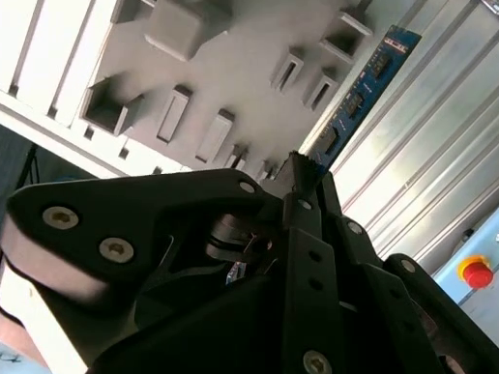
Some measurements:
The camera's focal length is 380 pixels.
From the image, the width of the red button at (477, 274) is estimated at 2.8 centimeters.
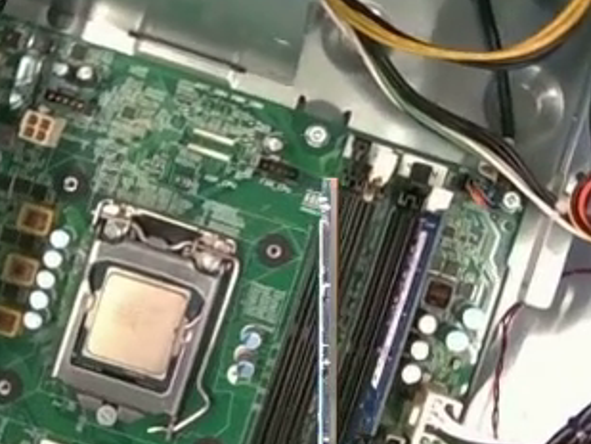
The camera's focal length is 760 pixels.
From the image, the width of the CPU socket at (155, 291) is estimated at 4.9 centimeters.
